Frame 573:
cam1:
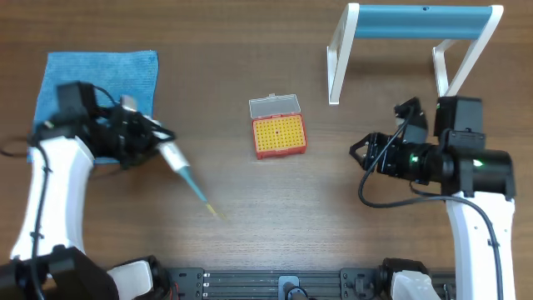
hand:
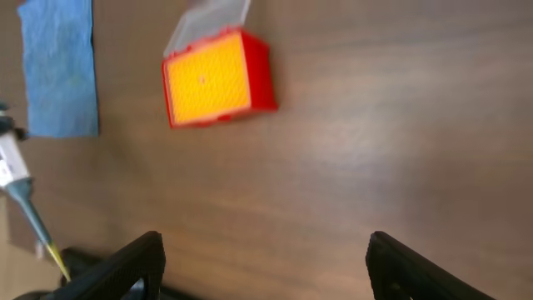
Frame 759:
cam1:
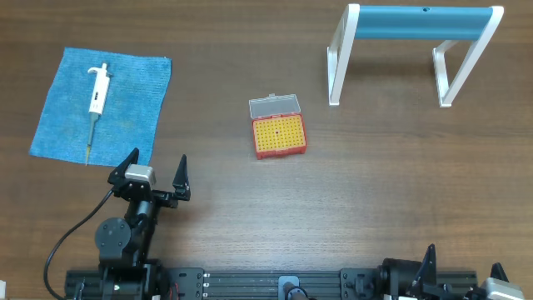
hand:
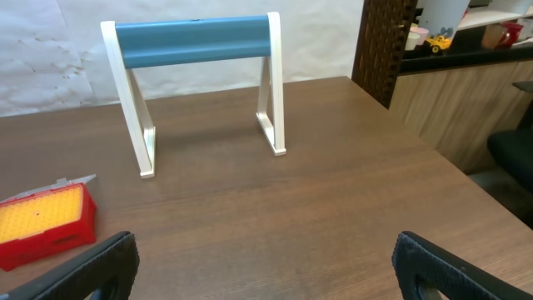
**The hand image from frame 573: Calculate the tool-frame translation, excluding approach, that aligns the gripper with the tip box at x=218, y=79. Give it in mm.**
left 55 mm and up 3 mm

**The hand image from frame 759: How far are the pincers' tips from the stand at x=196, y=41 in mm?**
around 448 mm

